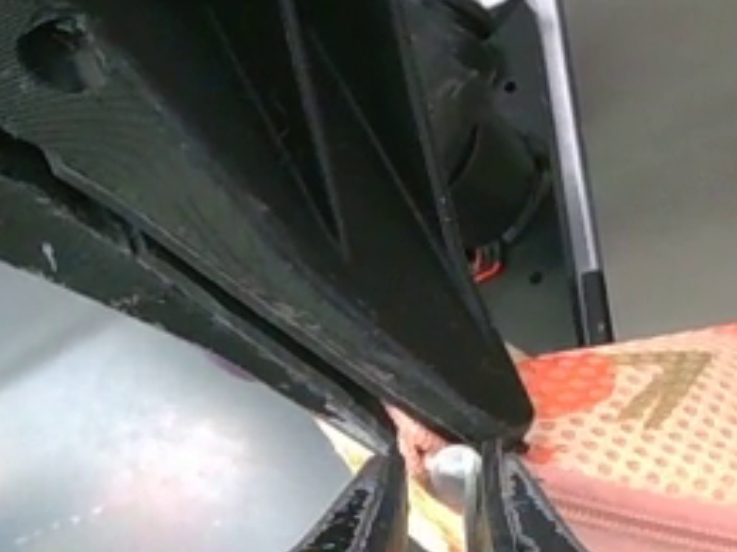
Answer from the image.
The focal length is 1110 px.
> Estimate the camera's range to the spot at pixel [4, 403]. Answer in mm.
692 mm
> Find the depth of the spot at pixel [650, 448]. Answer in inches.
6.4 in
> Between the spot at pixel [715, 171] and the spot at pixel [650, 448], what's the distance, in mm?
325 mm
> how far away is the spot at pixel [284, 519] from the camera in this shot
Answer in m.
0.540 m
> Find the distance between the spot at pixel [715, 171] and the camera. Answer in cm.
46.2 cm
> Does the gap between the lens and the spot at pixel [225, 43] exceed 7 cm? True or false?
true
